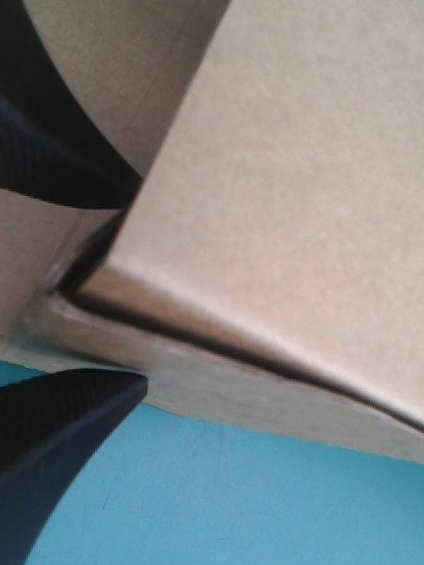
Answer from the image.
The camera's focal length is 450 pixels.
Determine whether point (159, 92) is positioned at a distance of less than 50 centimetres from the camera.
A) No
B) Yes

B)

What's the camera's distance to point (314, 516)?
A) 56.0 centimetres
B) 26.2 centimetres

B)

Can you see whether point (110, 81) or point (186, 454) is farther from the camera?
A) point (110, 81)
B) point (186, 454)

A)

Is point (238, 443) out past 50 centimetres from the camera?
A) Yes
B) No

B)

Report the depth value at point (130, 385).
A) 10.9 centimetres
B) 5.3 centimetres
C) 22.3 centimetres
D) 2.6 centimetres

A)

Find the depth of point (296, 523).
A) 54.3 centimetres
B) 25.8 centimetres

B)

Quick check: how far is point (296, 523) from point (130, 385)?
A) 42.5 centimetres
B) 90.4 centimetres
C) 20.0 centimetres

C)

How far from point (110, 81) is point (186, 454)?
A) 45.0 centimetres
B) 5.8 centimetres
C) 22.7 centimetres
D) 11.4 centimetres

C)

